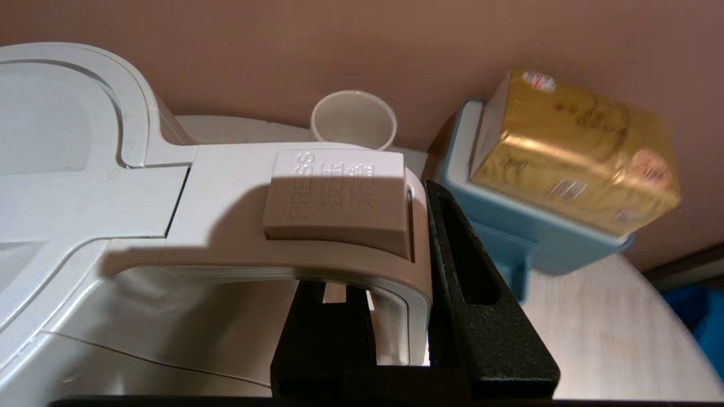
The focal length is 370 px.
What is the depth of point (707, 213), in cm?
50.2
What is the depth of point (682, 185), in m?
0.46
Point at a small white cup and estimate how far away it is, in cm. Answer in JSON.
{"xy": [353, 116], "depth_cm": 33.6}
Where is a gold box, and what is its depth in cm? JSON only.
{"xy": [574, 154], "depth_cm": 25.8}
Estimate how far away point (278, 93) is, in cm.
39.3
